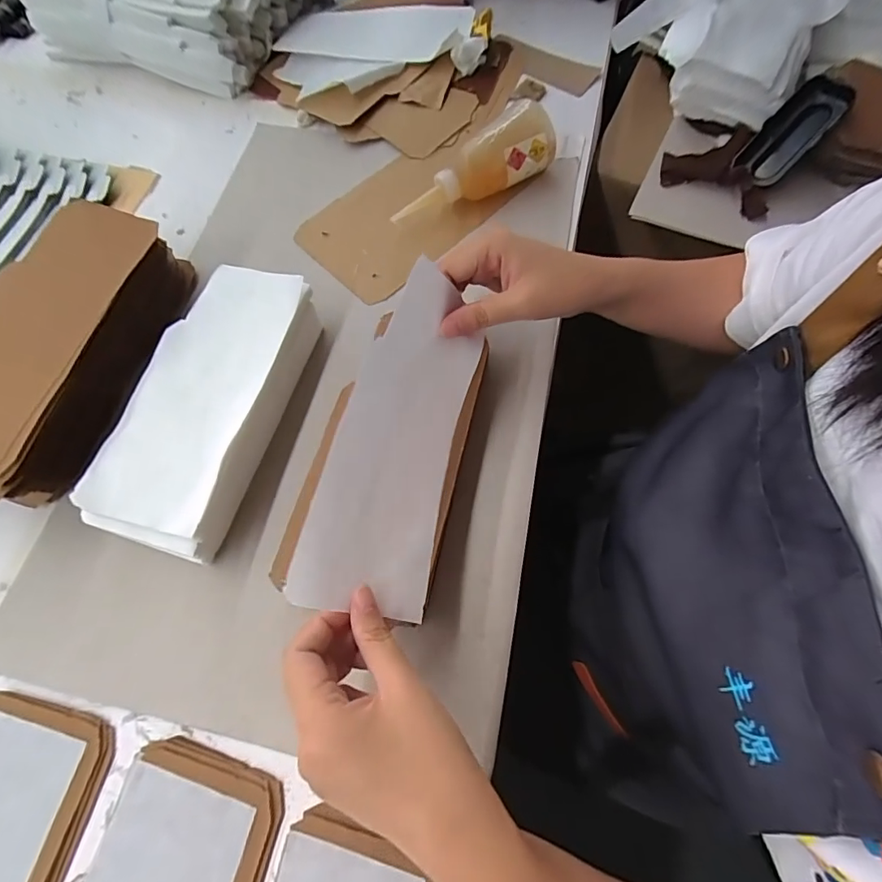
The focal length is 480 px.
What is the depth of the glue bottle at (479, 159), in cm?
47.7
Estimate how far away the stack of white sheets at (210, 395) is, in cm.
37.8
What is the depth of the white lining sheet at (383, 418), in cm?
30.6
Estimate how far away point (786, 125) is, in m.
0.473
